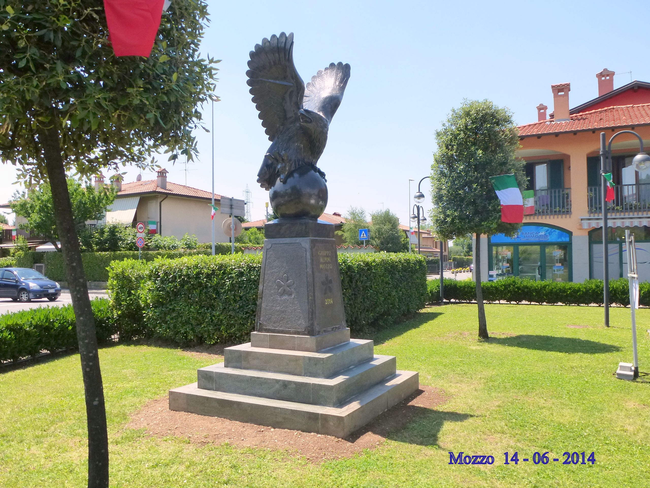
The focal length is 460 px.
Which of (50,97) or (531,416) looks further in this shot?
(531,416)

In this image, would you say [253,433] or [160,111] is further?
[253,433]

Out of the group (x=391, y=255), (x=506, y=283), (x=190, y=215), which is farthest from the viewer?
(x=190, y=215)

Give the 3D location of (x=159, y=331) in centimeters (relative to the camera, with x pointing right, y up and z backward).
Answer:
(-362, -191, -1010)

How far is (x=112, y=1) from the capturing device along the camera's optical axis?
2.63 m

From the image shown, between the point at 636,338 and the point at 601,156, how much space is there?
16.3 ft

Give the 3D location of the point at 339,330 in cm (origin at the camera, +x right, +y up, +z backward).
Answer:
(19, -113, -609)

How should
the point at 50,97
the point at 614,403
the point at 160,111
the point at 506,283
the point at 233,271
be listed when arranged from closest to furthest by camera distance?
the point at 50,97 → the point at 160,111 → the point at 614,403 → the point at 233,271 → the point at 506,283

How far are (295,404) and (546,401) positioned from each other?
10.7 ft

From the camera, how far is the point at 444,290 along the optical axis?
18938mm

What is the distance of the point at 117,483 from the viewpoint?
145 inches

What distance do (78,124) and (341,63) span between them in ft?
16.7

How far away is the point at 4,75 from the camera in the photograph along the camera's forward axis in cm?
251

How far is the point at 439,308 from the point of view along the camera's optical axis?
17.2 meters

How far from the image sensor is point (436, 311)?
1612cm

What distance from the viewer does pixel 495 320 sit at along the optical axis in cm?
1350

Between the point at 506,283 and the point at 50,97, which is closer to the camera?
the point at 50,97

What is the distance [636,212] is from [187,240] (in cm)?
2456

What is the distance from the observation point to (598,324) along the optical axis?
1252 cm

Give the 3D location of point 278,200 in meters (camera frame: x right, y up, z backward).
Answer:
(-0.60, 0.56, -6.02)

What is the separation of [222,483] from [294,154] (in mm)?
3873

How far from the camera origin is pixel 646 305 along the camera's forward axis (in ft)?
52.5

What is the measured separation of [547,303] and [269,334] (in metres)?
15.2
